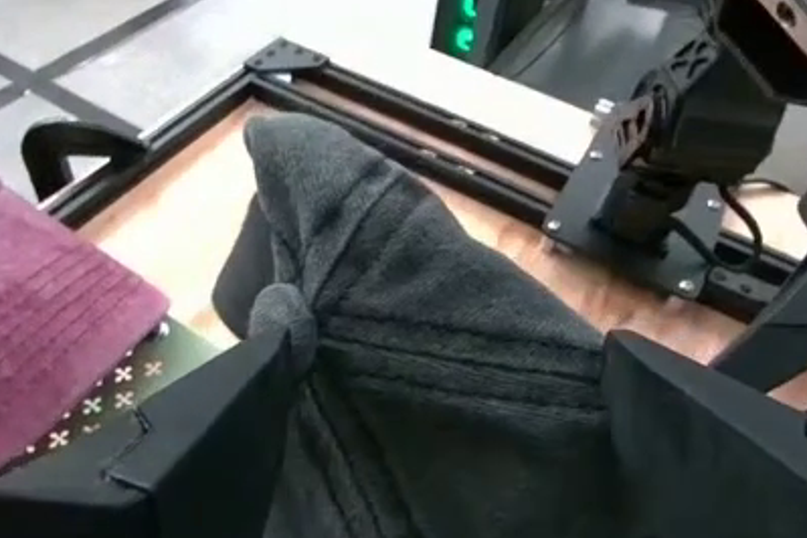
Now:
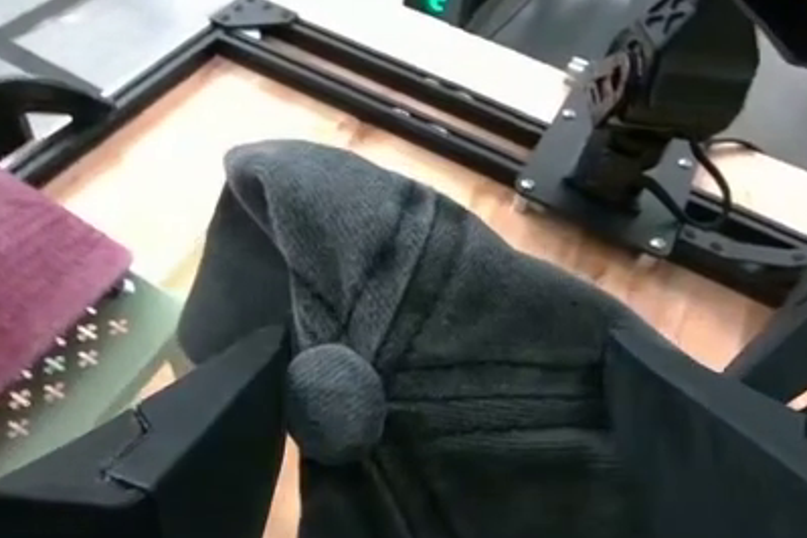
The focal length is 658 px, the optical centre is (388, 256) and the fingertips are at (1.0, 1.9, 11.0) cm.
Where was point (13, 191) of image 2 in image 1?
[57, 237]
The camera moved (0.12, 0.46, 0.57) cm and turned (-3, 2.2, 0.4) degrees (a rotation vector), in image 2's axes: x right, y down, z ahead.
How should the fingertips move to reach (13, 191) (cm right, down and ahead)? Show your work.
Same point in image 1: (57, 237)
Lens distortion: small, but the parallax is too slight for a reliable depth
Depth ≈ 22.6 cm
Right of the camera = (x − centre x) × depth / focal length = (13 − 388) × 22.6 / 658 = -12.9 cm
Down from the camera = (y − centre y) × depth / focal length = (191 − 256) × 22.6 / 658 = -2.2 cm
From the fingertips = (right, down, depth) − fingertips = (-12.9, -2.2, 22.6) − (1.0, 1.9, 11.0) = (-13.9, -4.1, 11.6) cm
If I closed now, would that point be between the fingertips? no
